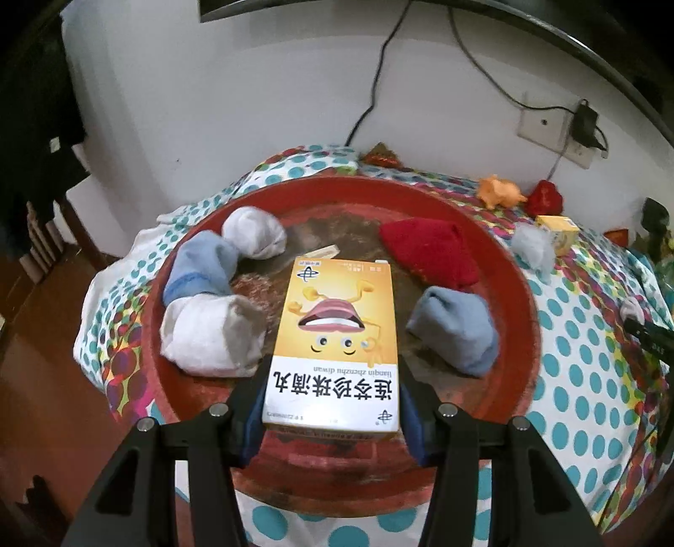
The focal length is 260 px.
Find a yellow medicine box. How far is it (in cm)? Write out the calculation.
Location: (335, 333)
Opposite edges: (275, 342), (397, 350)
Apparent size = sqrt((397 - 275)**2 + (350 - 342)**2) = 122 px
Physical size ~ 4.9 cm
Depth = focal length * physical size / apparent size = 260 * 4.9 / 122 = 10.4 cm
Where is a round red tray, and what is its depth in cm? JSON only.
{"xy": [529, 303], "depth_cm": 16.5}
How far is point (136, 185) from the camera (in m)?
0.62
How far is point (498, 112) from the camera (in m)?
0.27
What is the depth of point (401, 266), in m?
0.24
